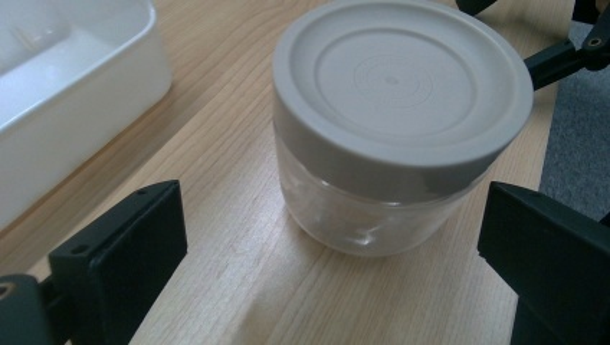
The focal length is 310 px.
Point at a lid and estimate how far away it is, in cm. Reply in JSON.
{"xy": [404, 92], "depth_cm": 9.8}
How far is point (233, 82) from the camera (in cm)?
21.9
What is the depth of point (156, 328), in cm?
13.5
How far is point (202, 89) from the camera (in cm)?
21.5
